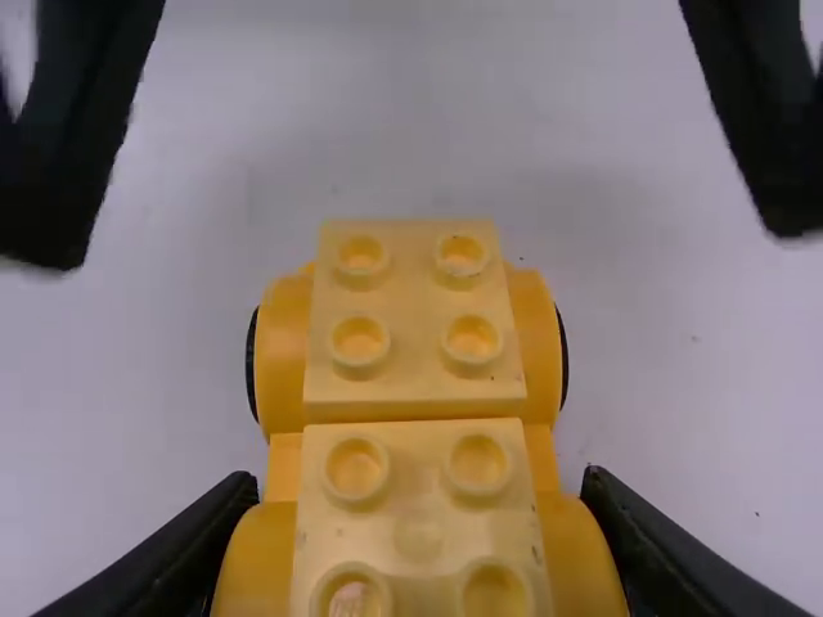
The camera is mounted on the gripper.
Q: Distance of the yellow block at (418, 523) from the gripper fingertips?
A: 3.2cm
